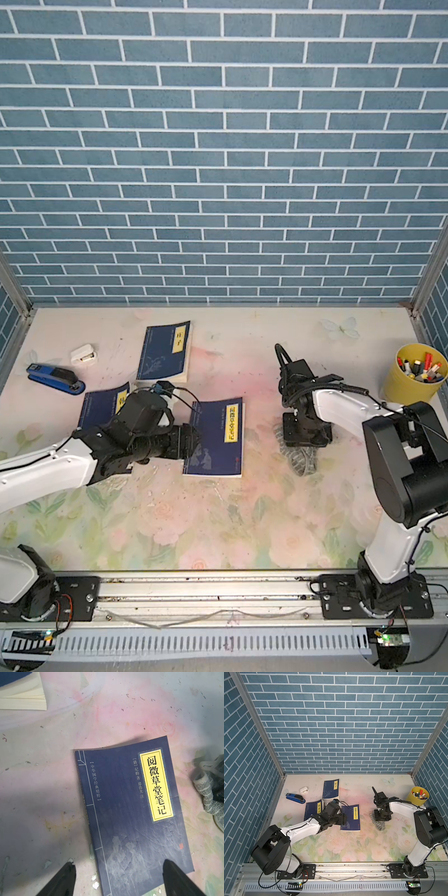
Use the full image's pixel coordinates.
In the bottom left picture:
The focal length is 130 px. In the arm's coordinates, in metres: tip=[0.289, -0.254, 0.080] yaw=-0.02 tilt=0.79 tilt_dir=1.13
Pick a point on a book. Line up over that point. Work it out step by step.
Book: pixel (133, 817)
Spot straight below the gripper: (100, 848)
Gap right in the picture: about 0.042 m
Gap up in the picture: about 0.034 m
Picture right, in the arm's axes = (cos(yaw), sin(yaw)) = (cos(-0.02), sin(-0.02)) = (1.000, -0.020)
Picture up, in the arm's axes = (-sin(yaw), cos(yaw)) = (0.020, 1.000)
Move = gap right * picture right + gap up * picture up = 0.042 * (1.000, -0.020) + 0.034 * (0.020, 1.000) = (0.043, 0.033) m
New position = tip + move = (0.289, -0.254) + (0.043, 0.033) = (0.332, -0.221) m
Length of the move = sqrt(0.043^2 + 0.033^2) = 0.054 m
Lined up before the move (within 0.02 m)? 0.054 >= 0.02, so no
